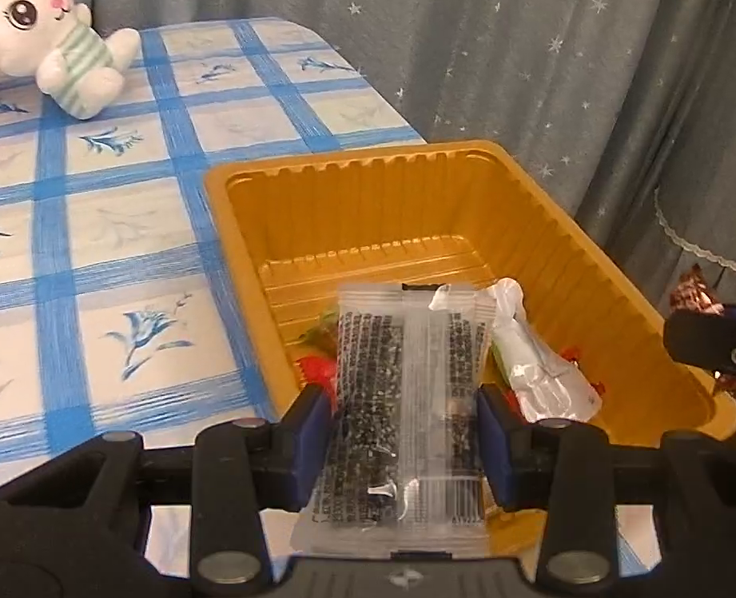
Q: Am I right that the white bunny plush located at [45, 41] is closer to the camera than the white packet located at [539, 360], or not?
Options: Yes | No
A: No
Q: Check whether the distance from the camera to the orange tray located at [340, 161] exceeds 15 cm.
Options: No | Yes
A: Yes
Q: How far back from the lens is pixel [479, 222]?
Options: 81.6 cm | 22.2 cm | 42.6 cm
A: 42.6 cm
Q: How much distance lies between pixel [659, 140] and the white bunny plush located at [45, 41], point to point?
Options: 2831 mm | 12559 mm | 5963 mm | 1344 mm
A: 1344 mm
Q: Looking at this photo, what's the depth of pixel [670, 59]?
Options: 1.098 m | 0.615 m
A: 1.098 m
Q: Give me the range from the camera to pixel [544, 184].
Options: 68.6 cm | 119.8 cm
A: 119.8 cm
